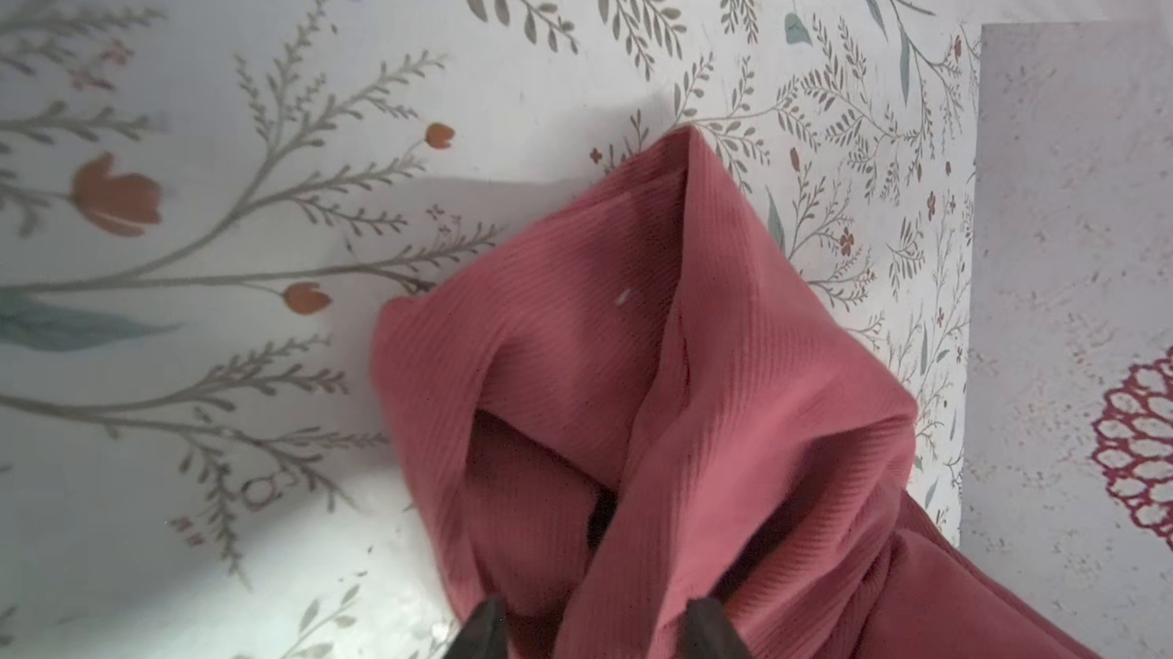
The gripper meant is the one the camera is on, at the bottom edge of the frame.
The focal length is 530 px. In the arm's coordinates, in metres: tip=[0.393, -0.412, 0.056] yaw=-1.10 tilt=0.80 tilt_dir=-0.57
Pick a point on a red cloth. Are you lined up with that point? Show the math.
Red cloth: at (632, 356)
Going straight down, the gripper lands at: (556, 604)
Gap right in the image ≈ 0.037 m
Gap up in the image ≈ 0.040 m
Image right, in the arm's axes = (cos(yaw), sin(yaw)) = (cos(-1.10), sin(-1.10)) = (0.454, -0.891)
Image up, in the arm's axes = (-sin(yaw), cos(yaw)) = (0.891, 0.454)
Move = gap right · image right + gap up · image up = 0.037 · (0.454, -0.891) + 0.040 · (0.891, 0.454) = (0.052, -0.015) m
Target = tip + move = (0.393, -0.412) + (0.052, -0.015) = (0.445, -0.427) m
Distance to move = √(0.052² + (-0.015)²) = 0.054 m
Lined up (within 0.02 m)? 0.054 ≥ 0.02, so no
